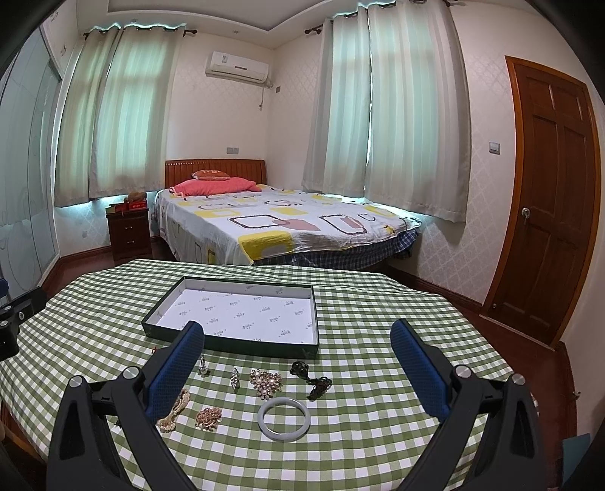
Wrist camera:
<question>If you stretched a string from point (401, 107) straight to point (307, 87), how long would it be? (in feet) Return JSON.</question>
<answer>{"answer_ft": 4.3}</answer>
<question>Going by depth from the camera, is point (256, 411) the nearer one relative to point (307, 87)? Return JSON.</question>
<answer>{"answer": true}</answer>
<question>Point (268, 107) — depth? (in feet) Return JSON.</question>
<answer>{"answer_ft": 9.0}</answer>
<question>how far point (138, 97) from point (463, 221)
(in feet) Return JSON.</question>
<answer>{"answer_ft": 10.8}</answer>
<question>Point (463, 221) — depth? (in feet) Return JSON.</question>
<answer>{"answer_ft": 4.4}</answer>
<question>Please report the distance between the lens and point (401, 107). (in feet) Return JSON.</question>
<answer>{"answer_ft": 4.6}</answer>
<question>What depth does the camera see point (182, 201) at? (in feet) Return JSON.</question>
<answer>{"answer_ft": 5.5}</answer>
<question>If I'm looking through this camera, how far away is point (138, 97)? (in feet) Return JSON.</question>
<answer>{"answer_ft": 5.3}</answer>
